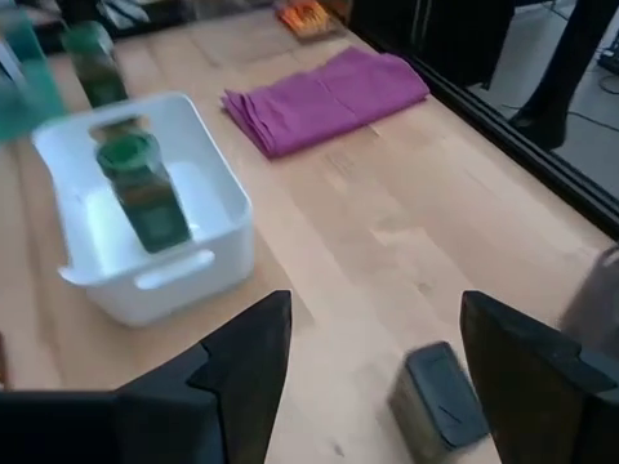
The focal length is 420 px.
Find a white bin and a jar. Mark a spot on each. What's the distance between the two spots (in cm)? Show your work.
White bin: pixel (141, 284), depth: about 29.9 cm
Jar: pixel (129, 160), depth: about 30.2 cm
Difference in the image plane: about 9.0 cm
Depth difference = 30.2 - 29.9 = 0.3 cm
Distance = sqrt(difference in the image plane^2 + depth difference^2) = sqrt(9.0^2 + 0.3^2) = 9.0 cm
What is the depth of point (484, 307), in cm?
9.2
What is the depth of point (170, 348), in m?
0.330
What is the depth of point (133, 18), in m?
0.630
